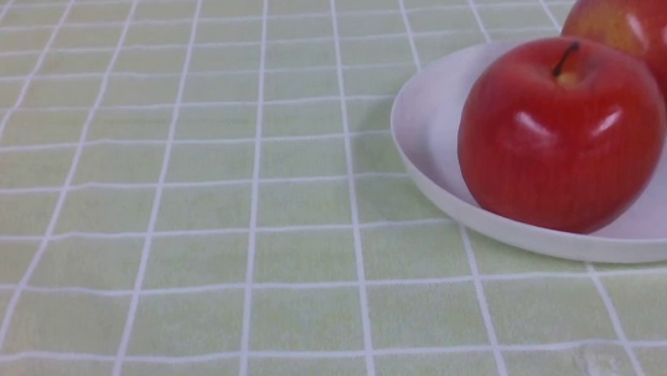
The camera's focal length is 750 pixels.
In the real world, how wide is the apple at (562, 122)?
About 3.1 in

